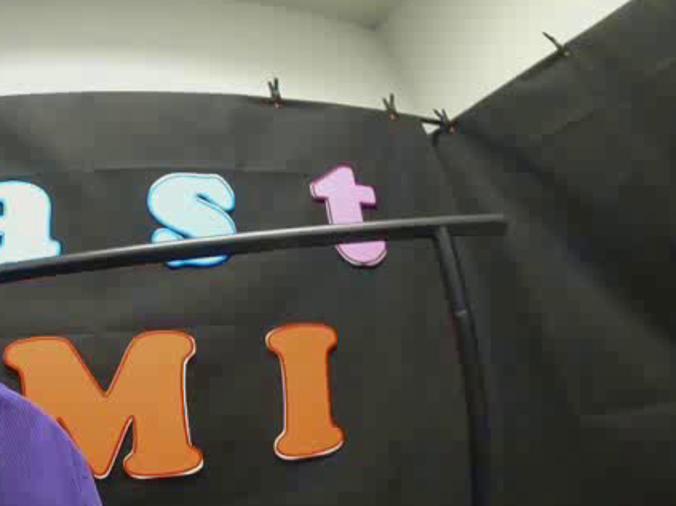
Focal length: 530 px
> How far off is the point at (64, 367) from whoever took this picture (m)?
0.819 m
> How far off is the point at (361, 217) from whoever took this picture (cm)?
130.9 cm
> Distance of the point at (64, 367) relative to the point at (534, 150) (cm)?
135.9 cm
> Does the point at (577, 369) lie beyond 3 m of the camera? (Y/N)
N
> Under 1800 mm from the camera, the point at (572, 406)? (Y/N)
Y
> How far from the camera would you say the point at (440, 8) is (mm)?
2286 mm
